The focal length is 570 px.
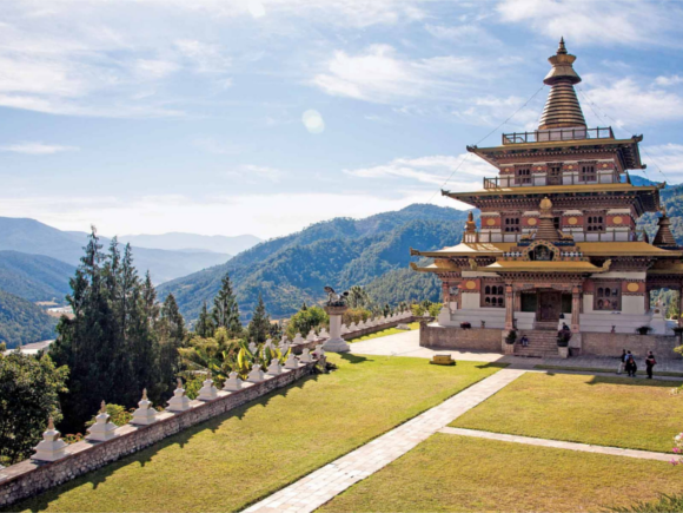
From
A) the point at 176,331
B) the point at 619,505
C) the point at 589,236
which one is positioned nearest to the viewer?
the point at 619,505

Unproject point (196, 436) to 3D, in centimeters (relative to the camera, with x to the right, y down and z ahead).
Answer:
(-383, 478, 1556)

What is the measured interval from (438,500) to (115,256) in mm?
41418

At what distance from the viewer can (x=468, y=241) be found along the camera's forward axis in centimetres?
3725

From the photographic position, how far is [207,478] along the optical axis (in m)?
12.6

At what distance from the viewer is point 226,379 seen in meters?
20.7

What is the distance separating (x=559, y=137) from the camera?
35.9 metres

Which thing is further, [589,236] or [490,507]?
[589,236]

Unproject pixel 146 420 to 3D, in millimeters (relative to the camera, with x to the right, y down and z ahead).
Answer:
(-4901, 4143, 14927)

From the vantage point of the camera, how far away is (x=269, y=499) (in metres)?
11.4

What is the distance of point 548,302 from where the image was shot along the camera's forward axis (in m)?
33.5

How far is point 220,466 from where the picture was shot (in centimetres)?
1331

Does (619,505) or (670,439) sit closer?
(619,505)

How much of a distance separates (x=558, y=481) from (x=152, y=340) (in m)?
40.4

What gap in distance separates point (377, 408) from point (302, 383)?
459 centimetres

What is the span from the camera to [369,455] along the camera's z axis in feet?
45.0

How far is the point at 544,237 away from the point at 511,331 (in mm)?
6077

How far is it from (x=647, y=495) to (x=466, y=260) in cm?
2421

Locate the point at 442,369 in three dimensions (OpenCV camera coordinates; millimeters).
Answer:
(4312, 4829, 24284)

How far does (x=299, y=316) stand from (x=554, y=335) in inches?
880

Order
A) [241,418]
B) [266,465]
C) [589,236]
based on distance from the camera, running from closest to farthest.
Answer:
[266,465]
[241,418]
[589,236]

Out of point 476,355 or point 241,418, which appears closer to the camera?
point 241,418

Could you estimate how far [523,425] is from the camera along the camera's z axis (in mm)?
15669
